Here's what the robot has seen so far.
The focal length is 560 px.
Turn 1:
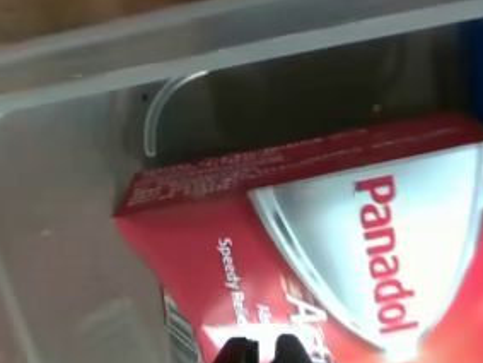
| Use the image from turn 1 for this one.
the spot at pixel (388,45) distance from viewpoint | 5.6 inches |
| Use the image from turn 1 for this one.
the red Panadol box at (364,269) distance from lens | 5.0 inches |
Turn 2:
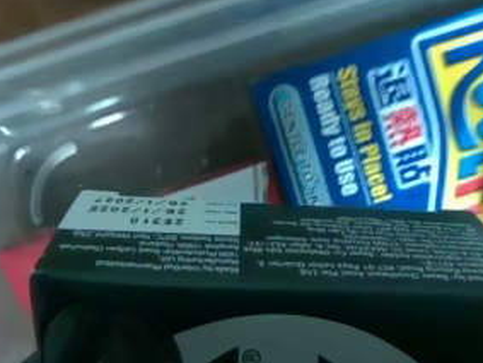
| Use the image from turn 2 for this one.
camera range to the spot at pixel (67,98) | 7.6 inches |
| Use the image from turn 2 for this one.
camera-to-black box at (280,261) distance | 2.9 inches |
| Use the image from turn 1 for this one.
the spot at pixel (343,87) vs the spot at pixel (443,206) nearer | The spot at pixel (443,206) |
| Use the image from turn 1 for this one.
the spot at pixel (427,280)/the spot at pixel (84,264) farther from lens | The spot at pixel (84,264) |
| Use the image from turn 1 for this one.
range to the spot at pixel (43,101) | 6.1 inches |
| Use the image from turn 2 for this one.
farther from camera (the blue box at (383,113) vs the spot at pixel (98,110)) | The spot at pixel (98,110) |
